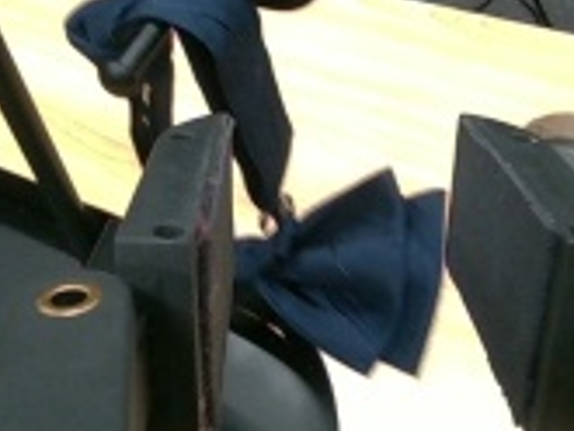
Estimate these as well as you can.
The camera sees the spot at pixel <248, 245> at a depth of 0.218m.
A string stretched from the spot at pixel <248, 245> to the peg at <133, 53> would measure 0.088m.
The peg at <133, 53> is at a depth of 0.141m.
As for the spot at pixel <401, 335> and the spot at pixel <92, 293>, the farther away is the spot at pixel <401, 335>.
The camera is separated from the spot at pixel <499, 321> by 0.090m.
